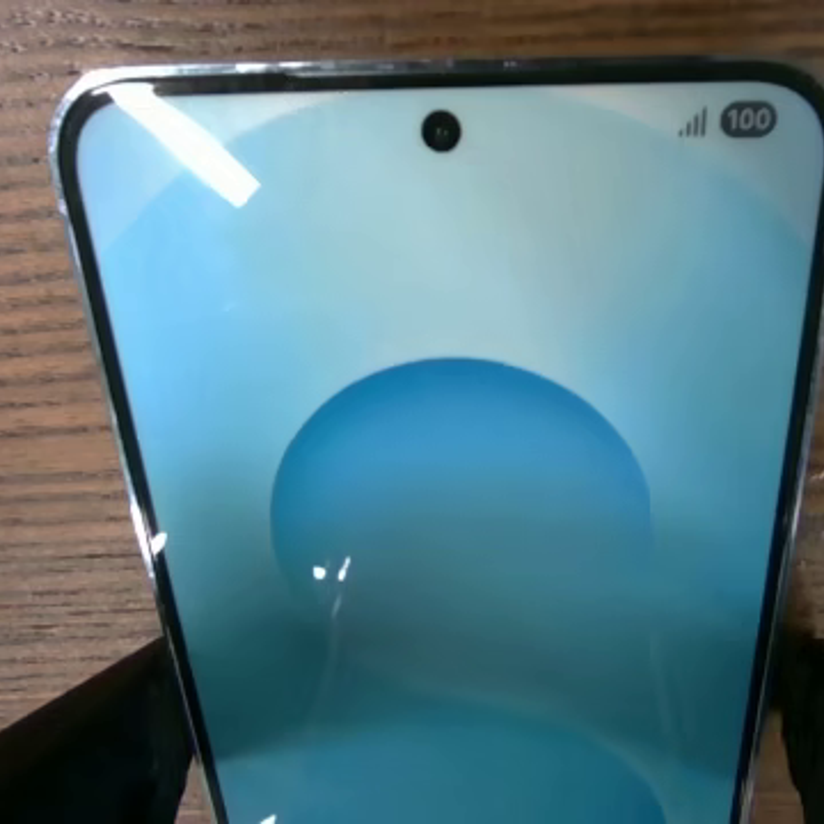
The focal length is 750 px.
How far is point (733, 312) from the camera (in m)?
0.071
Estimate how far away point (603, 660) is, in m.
0.085
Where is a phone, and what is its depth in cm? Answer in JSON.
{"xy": [454, 273], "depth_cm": 6.8}
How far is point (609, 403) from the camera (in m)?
0.073
